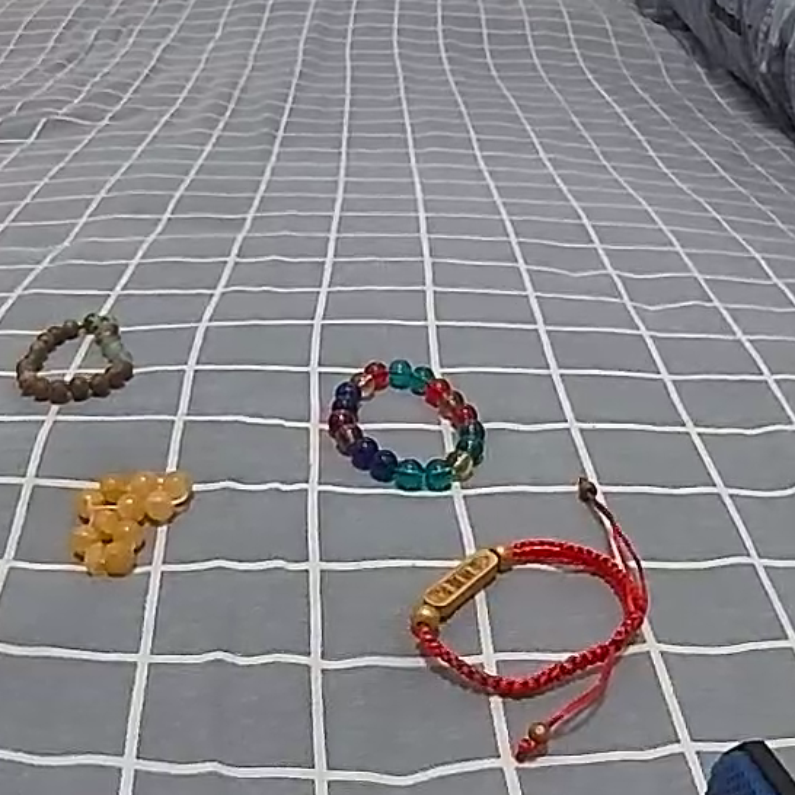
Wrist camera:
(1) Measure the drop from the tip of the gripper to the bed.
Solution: The tips are 79 millimeters up.
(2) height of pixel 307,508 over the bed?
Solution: Its height is 0 millimeters.
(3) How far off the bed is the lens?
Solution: The camera is at 190 millimeters.
